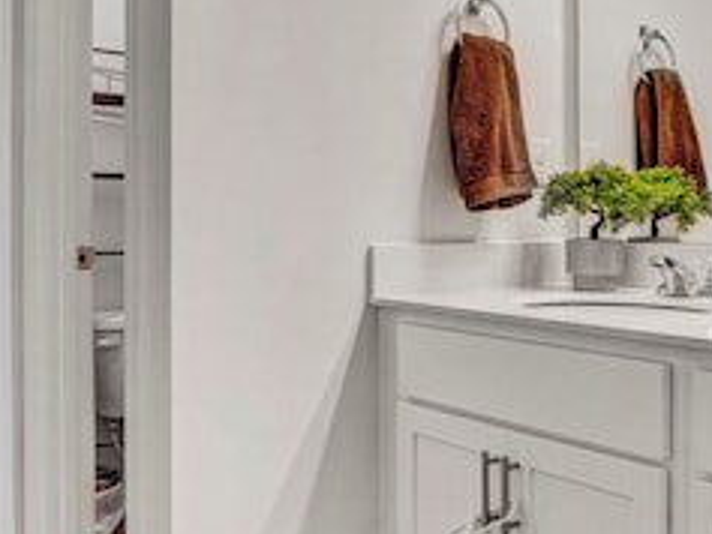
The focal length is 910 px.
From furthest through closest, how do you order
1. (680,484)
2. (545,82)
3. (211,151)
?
(545,82)
(211,151)
(680,484)

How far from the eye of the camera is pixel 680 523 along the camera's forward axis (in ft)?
4.16

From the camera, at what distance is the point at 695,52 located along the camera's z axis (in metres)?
1.99

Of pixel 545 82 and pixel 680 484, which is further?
pixel 545 82

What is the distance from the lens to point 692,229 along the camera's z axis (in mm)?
1960

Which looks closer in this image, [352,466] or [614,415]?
[614,415]

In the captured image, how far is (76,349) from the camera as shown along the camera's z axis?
2.39 meters

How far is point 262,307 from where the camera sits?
173 cm

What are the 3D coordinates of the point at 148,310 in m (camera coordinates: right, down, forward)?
(-0.36, 0.07, 1.73)

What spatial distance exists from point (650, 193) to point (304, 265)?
762 mm

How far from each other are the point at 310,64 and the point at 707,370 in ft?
3.14

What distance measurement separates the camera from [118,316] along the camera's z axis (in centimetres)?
297

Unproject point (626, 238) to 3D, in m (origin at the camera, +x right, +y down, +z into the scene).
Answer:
(0.66, -0.07, 2.12)

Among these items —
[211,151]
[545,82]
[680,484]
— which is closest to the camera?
[680,484]

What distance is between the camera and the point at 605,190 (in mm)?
1952

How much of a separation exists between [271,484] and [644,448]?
75 centimetres

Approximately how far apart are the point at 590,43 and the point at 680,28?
0.22 m

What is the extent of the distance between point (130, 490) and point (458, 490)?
62 centimetres

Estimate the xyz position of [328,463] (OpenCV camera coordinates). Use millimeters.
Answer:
(-41, 381, 1843)

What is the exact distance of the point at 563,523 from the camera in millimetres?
1460

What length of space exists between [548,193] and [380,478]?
73cm

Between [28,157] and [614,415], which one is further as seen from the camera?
[28,157]

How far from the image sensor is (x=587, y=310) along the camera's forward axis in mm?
1686
